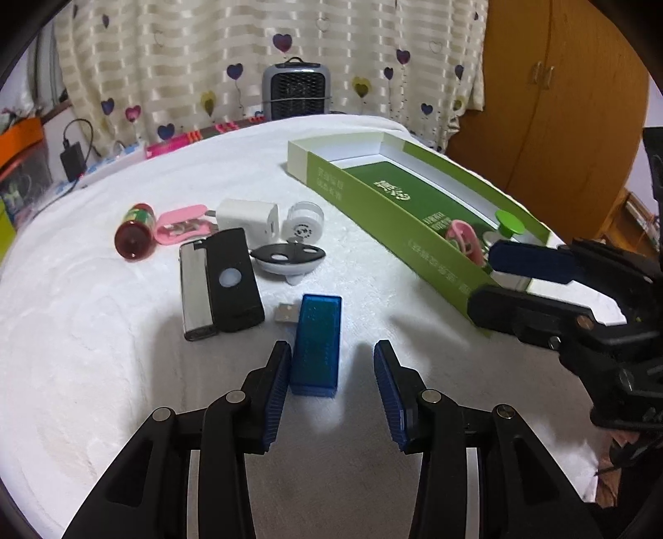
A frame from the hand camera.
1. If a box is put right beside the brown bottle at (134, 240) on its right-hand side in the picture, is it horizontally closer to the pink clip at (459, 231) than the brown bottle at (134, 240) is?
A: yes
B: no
A
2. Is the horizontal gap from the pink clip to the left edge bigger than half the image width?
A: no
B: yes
B
